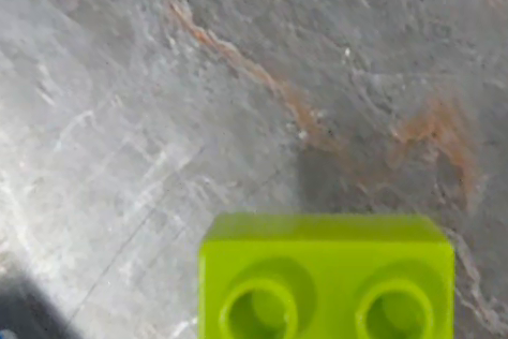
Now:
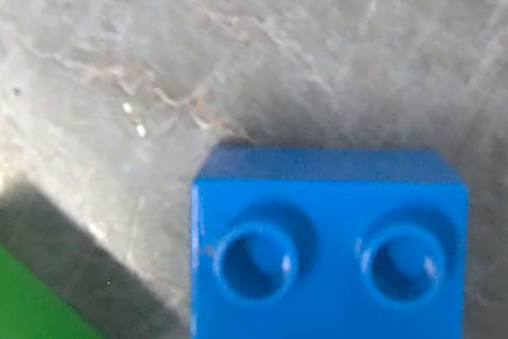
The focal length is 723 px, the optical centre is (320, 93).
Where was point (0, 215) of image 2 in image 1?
out of view
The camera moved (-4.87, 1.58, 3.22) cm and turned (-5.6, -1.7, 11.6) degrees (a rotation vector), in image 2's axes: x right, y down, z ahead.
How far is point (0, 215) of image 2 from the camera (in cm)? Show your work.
In image 1: out of view, so can't triangulate
Depth by eye ~ 10.1 cm
